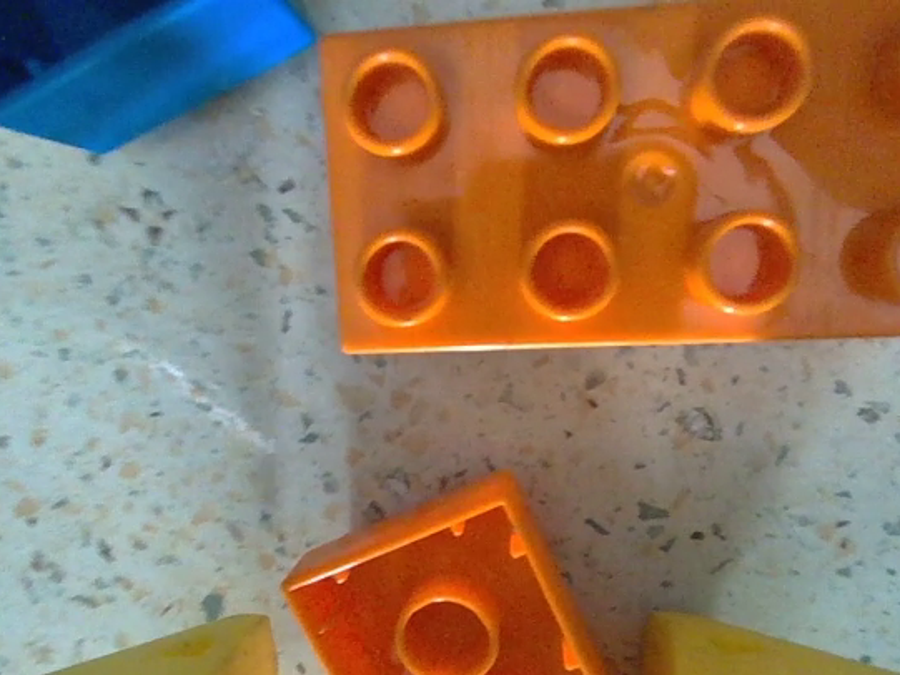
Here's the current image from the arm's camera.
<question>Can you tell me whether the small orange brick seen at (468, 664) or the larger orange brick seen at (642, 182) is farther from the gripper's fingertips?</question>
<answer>The larger orange brick.</answer>
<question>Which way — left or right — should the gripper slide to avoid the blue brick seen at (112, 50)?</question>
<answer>Right.</answer>
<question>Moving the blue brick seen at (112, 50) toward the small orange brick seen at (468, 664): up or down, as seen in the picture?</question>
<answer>Down.</answer>
